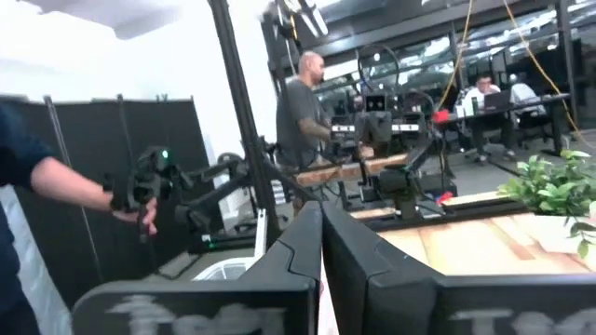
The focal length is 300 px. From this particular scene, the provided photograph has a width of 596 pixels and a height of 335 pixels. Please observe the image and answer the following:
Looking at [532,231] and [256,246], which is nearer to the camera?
[532,231]

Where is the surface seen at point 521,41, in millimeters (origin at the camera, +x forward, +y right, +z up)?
(4085, 3064, 1699)

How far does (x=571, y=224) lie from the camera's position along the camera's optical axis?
0.479 m

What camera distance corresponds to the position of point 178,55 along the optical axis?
4.286 meters

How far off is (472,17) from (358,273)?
17.438ft

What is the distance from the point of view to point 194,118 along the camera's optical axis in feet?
11.699

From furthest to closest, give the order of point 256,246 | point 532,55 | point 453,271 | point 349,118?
point 532,55
point 256,246
point 349,118
point 453,271

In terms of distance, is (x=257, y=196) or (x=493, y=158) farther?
(x=493, y=158)

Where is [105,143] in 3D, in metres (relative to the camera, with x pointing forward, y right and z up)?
(2.627, -1.661, 0.195)

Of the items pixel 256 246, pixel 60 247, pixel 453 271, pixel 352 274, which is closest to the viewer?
pixel 352 274

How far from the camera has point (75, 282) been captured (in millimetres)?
2324

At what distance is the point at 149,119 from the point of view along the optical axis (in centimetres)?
307.2

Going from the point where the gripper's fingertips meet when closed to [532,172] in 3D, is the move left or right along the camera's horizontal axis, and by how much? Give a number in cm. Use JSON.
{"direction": "right", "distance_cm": 40.5}

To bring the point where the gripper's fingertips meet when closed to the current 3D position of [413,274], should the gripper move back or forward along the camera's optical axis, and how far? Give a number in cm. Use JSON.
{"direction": "back", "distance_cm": 5.1}

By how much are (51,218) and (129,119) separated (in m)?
1.083

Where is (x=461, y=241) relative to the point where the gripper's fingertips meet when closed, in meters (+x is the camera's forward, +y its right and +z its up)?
(0.516, 0.333, -0.138)

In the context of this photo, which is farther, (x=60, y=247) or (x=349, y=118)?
(x=60, y=247)

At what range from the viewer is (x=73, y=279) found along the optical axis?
2.316 metres

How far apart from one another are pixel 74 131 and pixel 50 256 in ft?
3.187

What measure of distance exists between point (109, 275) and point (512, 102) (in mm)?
5019

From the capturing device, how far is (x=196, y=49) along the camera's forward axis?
4388 mm

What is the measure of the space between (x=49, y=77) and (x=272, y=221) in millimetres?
3739

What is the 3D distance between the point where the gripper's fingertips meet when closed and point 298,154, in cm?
193.7

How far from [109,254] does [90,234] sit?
25.4 cm

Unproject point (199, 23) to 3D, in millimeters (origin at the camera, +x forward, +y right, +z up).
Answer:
(4420, -1412, 2088)

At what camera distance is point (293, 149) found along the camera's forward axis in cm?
204.3

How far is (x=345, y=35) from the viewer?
16.139 feet
